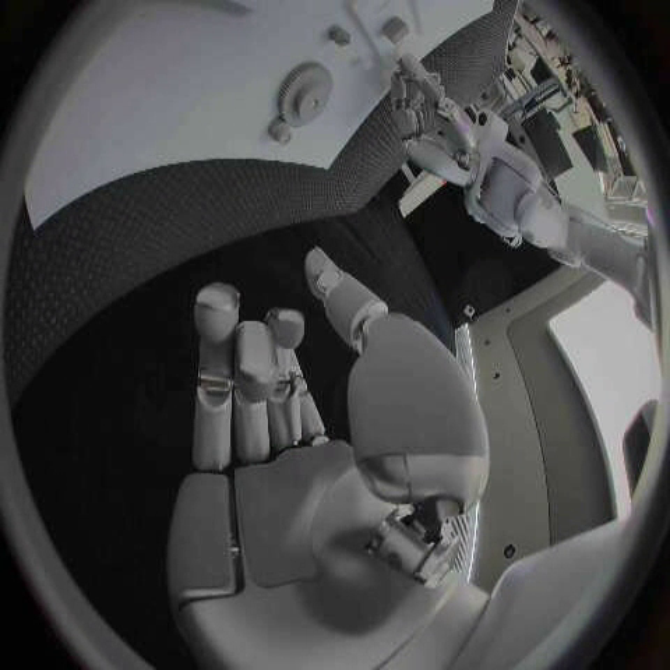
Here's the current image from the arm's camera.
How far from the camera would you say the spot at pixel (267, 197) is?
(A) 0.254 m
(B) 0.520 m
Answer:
(A) 0.254 m
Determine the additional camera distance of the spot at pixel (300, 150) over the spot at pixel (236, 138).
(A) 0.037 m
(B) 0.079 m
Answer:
(B) 0.079 m
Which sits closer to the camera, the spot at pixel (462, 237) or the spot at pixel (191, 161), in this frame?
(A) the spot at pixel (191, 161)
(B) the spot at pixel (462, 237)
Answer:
(A) the spot at pixel (191, 161)
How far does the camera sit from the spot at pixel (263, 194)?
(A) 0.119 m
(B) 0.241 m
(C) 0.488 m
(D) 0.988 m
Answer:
(B) 0.241 m
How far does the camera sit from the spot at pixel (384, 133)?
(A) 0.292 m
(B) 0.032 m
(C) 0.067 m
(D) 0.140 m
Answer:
(A) 0.292 m
